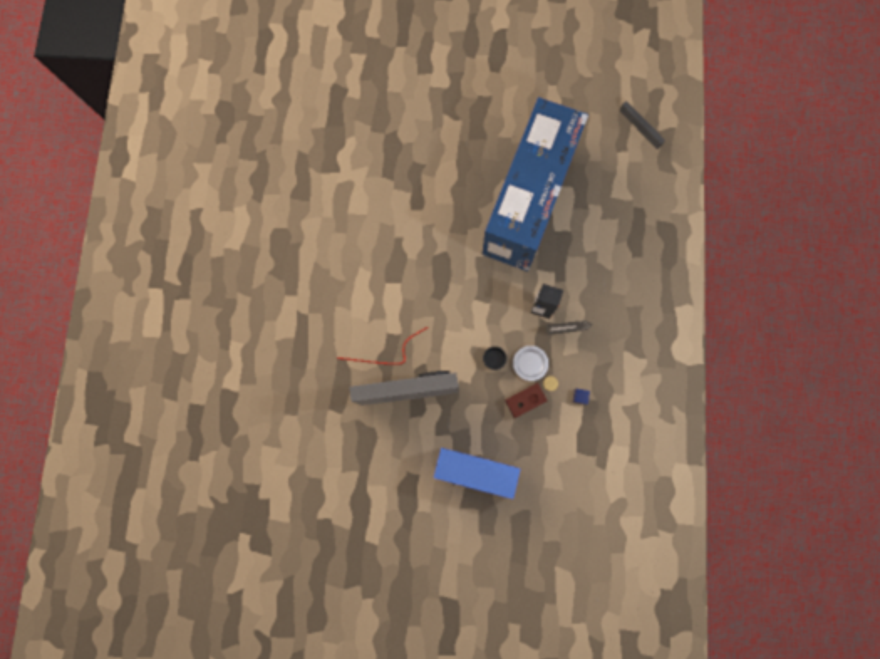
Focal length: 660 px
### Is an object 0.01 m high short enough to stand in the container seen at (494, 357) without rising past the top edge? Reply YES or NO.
YES

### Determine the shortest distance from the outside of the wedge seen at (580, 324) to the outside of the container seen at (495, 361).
0.08 m

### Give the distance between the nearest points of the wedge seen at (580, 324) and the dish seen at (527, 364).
0.03 m

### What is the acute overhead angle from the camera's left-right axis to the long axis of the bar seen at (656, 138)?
50°

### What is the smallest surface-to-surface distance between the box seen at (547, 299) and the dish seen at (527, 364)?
0.06 m

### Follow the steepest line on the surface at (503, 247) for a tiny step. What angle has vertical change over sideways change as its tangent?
89°

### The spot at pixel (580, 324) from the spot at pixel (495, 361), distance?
0.16 m

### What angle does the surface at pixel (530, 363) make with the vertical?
89°

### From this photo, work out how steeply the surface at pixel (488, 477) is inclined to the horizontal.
0°

